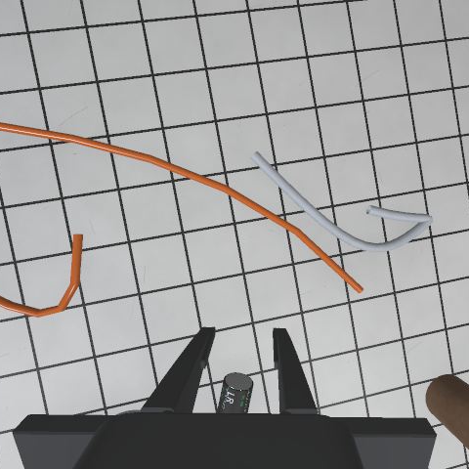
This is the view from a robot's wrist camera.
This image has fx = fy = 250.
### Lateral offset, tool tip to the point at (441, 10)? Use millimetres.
right by 148

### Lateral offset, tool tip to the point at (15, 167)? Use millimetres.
left by 156

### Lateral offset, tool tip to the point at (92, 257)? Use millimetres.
left by 108

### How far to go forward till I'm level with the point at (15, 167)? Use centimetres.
5.8

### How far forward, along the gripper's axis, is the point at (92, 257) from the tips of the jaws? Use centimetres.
4.7

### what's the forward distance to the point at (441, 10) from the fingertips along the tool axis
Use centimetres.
11.6

